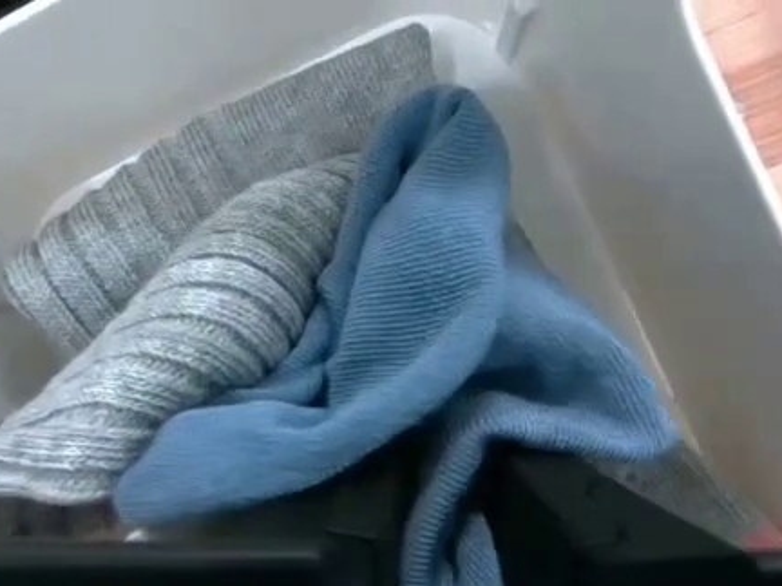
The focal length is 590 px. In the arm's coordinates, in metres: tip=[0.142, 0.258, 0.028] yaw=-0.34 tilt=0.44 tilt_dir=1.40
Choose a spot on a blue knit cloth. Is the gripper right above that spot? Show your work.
Blue knit cloth: pixel (435, 344)
Going straight down, the gripper lands at: (438, 432)
Offset right in the image ~ 0.000 m
Offset up in the image ~ 0.016 m
Image right, in the arm's axes = (cos(yaw), sin(yaw)) = (cos(-0.34), sin(-0.34)) = (0.943, -0.333)
Image up, in the arm's axes = (-sin(yaw), cos(yaw)) = (0.333, 0.943)
Move = offset right * image right + offset up * image up = 0.000 * (0.943, -0.333) + 0.016 * (0.333, 0.943) = (0.005, 0.015) m
Target = tip + move = (0.142, 0.258) + (0.005, 0.015) = (0.147, 0.273) m
Distance to move = sqrt(0.005**2 + 0.015**2) = 0.016 m
Lined up (within 0.02 m)? 0.016 < 0.02, so yes
